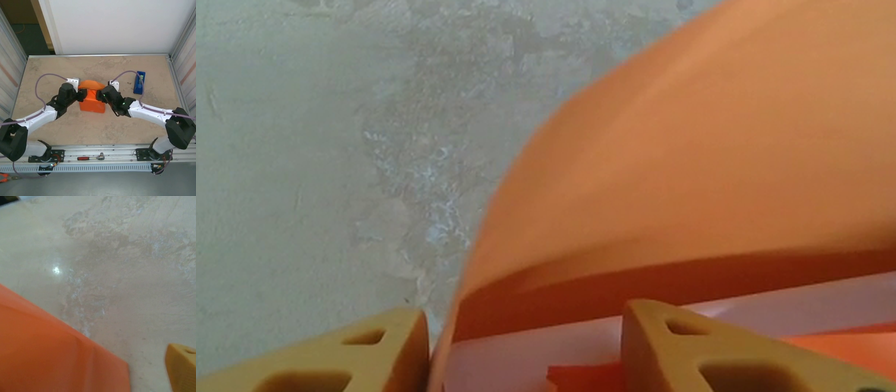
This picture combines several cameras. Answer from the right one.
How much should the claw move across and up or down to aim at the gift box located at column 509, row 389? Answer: Left by 0.2 cm, down by 0.5 cm.
